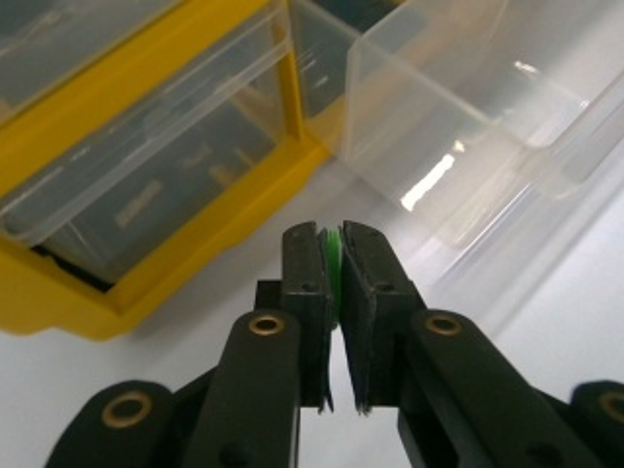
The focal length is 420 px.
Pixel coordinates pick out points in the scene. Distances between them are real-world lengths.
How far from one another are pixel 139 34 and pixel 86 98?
0.079ft

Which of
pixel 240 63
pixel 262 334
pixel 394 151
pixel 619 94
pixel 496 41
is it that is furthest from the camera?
pixel 496 41

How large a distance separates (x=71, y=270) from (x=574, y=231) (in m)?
0.231

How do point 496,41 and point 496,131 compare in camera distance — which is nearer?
point 496,131

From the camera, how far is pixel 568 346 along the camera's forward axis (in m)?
0.193

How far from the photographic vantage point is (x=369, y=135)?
171 mm

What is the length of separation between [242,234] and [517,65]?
195 millimetres

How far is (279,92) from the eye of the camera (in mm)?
187

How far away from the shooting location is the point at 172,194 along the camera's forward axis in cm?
18.1

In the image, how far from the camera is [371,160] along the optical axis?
0.186 meters

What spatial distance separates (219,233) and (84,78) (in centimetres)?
9.8

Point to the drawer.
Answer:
(498, 117)

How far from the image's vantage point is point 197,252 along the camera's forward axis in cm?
19.5

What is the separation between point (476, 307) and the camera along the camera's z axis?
20.1 centimetres

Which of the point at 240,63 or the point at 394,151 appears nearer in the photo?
the point at 240,63

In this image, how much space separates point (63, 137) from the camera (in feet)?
0.371

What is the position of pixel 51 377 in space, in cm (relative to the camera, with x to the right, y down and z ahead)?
(-12.5, 6.9, 19.5)

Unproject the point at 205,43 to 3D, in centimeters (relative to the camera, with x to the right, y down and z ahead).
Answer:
(-3.3, -5.9, 13.0)
